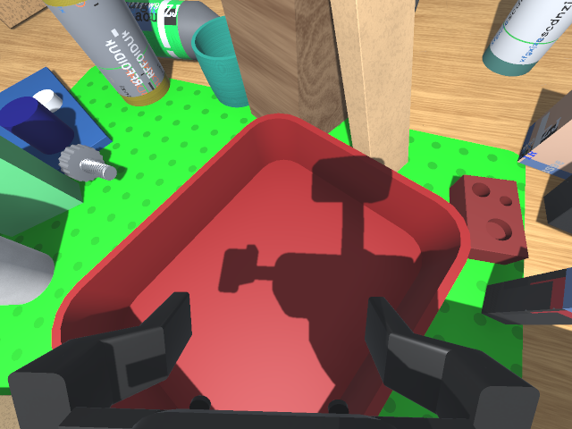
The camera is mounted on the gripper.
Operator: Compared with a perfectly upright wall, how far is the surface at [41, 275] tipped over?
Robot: about 6°
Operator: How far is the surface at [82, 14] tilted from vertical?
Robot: about 0°
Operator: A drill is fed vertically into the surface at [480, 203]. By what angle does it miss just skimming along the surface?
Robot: about 90°
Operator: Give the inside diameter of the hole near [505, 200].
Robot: about 0.9 cm
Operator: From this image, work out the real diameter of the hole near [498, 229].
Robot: about 1.9 cm
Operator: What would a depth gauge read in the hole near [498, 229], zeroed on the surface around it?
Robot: about 0.7 cm
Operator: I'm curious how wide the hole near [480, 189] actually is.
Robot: about 1.4 cm
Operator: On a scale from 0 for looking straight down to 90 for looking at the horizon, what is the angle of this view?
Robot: about 24°
